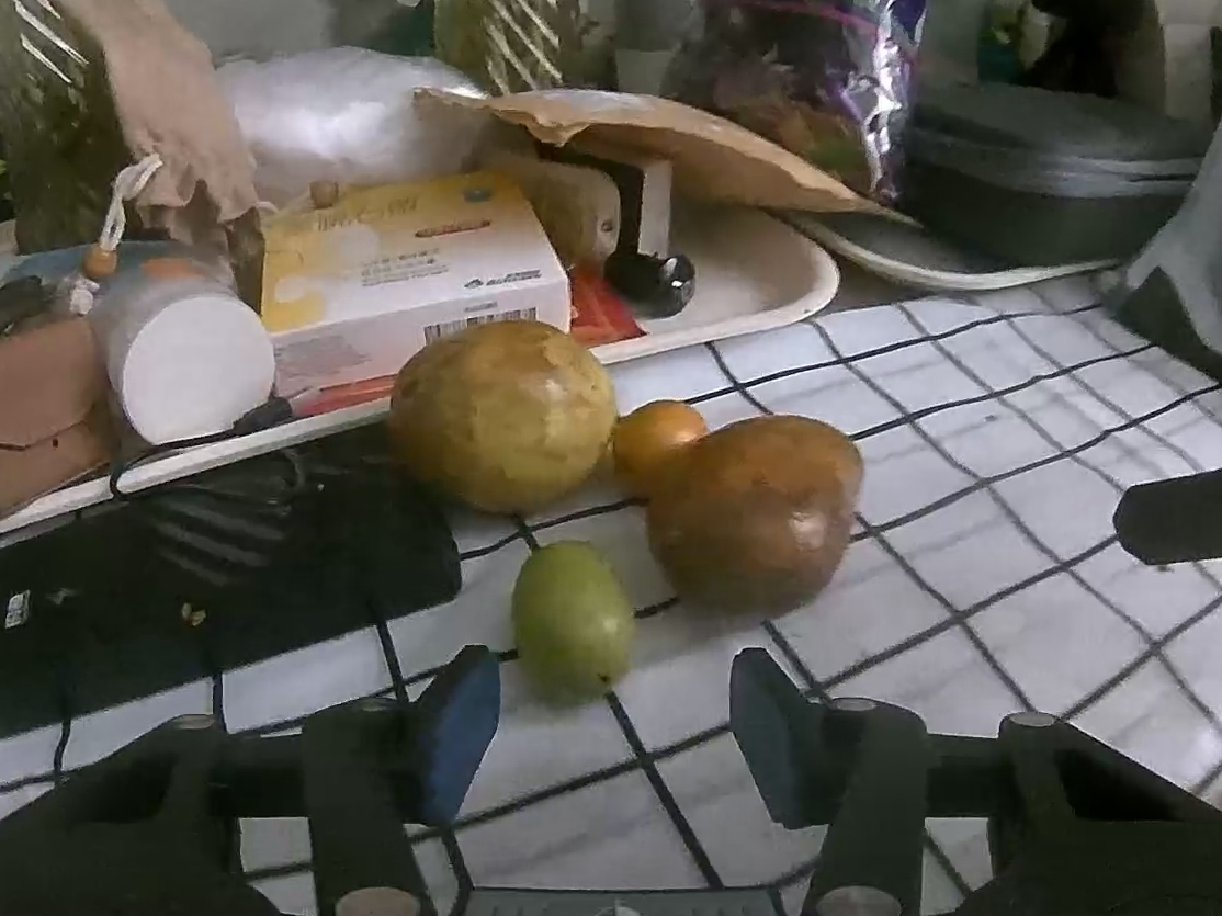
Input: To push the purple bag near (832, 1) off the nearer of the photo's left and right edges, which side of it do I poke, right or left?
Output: left
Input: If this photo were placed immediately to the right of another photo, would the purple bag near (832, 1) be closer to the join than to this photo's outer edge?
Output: no
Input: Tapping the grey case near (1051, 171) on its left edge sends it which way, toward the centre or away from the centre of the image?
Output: away from the centre
